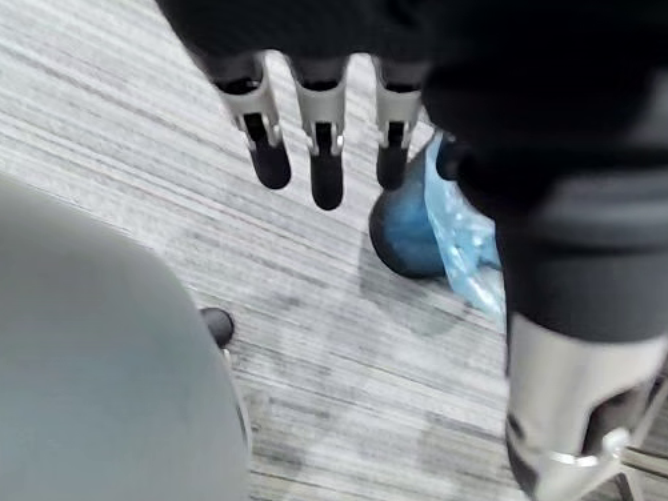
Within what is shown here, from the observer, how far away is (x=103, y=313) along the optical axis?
151 mm

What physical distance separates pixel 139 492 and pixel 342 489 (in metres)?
0.534

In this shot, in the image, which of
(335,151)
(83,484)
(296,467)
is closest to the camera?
(83,484)

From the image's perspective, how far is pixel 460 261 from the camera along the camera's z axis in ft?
1.314

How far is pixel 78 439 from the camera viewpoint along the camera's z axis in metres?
0.121

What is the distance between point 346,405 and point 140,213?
395 mm

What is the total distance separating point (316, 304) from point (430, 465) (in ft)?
1.061

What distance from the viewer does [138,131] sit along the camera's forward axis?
1.891 feet

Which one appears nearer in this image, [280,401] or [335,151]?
[335,151]

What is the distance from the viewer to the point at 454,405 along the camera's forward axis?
657 mm

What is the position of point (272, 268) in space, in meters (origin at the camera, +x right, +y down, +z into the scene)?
(-0.087, 0.026, 0.601)

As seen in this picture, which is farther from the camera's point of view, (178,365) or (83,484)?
(178,365)

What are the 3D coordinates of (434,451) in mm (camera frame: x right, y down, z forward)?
(165, 328, 633)

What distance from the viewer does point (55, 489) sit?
0.111 m

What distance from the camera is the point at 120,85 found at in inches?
22.87

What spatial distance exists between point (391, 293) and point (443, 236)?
0.859ft

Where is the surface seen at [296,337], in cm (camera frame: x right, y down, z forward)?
(-5.3, 12.8, 59.6)

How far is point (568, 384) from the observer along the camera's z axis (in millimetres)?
58

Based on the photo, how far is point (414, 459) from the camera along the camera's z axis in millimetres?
620

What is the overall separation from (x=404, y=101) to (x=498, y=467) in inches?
28.74

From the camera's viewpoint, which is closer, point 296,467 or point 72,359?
point 72,359

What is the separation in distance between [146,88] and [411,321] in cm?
51.8

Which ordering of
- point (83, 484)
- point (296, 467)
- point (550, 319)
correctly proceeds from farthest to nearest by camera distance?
1. point (296, 467)
2. point (83, 484)
3. point (550, 319)
